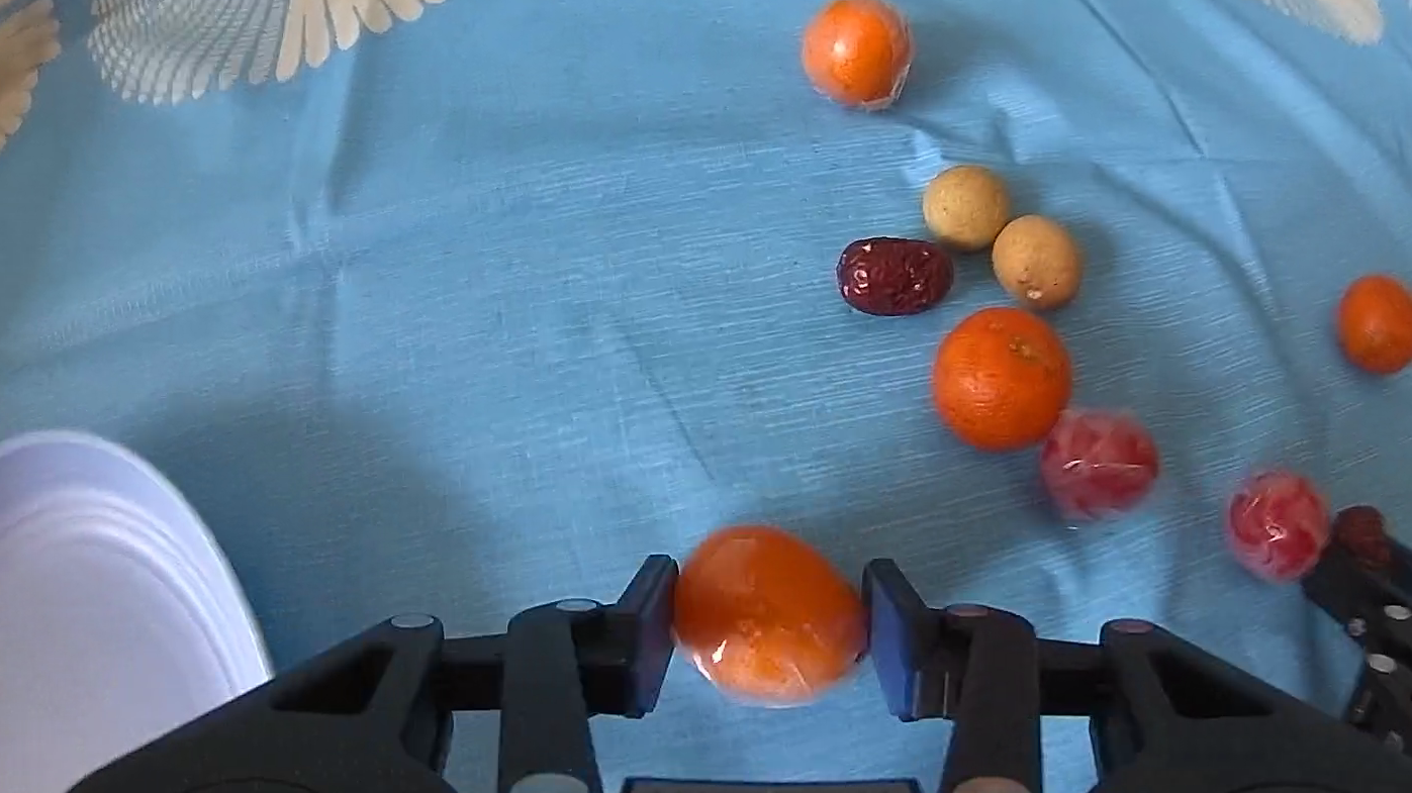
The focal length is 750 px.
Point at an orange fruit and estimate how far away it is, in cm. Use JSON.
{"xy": [1002, 372], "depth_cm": 17.6}
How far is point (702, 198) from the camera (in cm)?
21.9
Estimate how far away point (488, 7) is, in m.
0.254
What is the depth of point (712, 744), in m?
0.152
